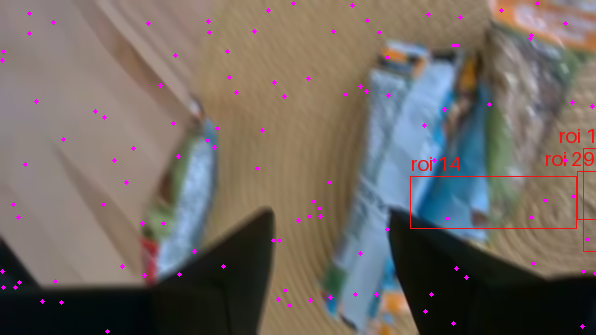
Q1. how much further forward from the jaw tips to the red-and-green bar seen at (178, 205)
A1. 4.5 centimeters.

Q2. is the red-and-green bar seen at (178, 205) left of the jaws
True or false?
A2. True.

